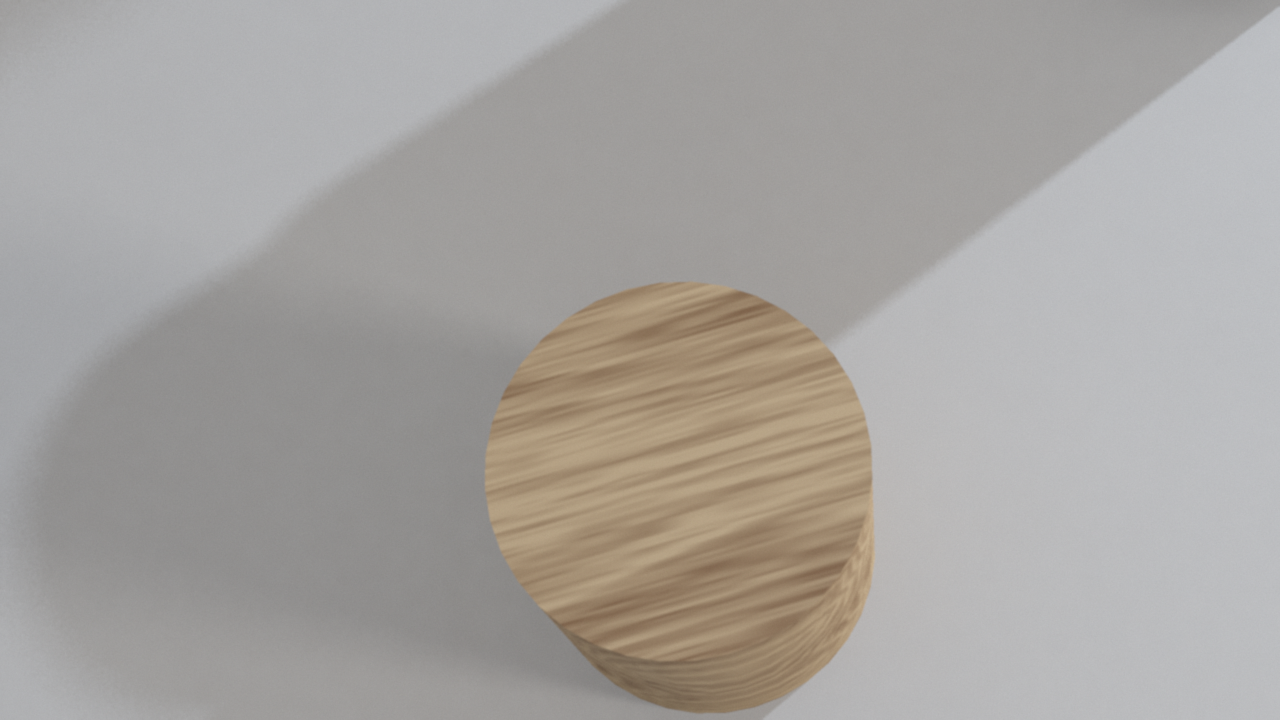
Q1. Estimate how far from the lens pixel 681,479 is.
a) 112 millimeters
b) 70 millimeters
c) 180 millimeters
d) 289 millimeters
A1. d

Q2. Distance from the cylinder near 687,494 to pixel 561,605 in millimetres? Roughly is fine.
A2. 22 millimeters

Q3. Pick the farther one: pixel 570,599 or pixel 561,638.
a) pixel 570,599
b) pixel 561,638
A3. b

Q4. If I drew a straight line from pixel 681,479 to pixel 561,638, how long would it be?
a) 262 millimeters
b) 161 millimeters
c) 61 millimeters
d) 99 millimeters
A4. c

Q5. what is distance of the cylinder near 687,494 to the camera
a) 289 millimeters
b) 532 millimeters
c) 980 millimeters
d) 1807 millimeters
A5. a

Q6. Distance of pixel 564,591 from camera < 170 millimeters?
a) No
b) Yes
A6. a

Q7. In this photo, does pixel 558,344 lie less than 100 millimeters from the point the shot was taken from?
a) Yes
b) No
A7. b

